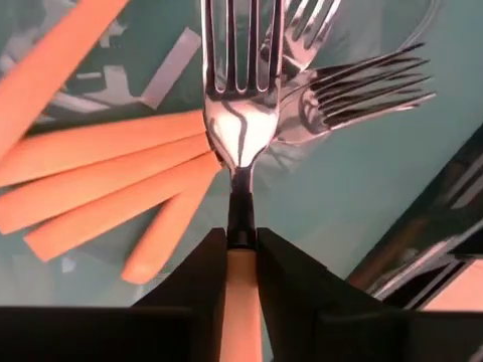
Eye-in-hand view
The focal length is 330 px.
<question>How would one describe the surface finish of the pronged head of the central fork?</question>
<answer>Smooth and shiny</answer>
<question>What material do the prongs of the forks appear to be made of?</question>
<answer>Metal</answer>
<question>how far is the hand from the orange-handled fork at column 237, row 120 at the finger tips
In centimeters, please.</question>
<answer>My estimate: 4.0 centimeters.</answer>
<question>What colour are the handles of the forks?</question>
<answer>The handles of the forks are orange.</answer>
